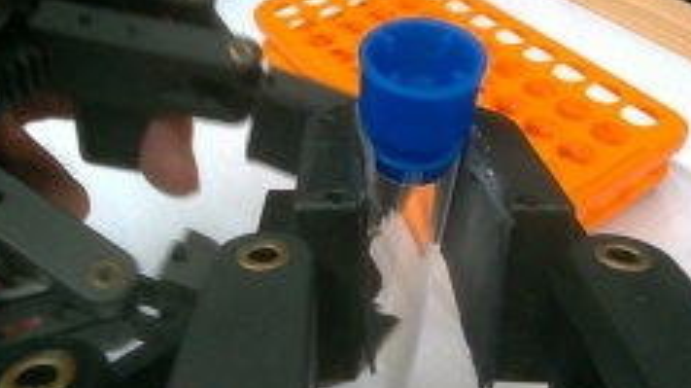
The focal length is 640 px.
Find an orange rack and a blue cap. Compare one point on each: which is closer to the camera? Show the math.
Orange rack: pixel (607, 135), depth ≈ 31.0 cm
Blue cap: pixel (424, 56), depth ≈ 7.4 cm
Depths: 7.4 < 31.0
Closer to the camera: blue cap
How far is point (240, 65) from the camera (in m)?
0.136
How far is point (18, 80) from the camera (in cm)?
14.0
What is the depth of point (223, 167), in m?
0.373
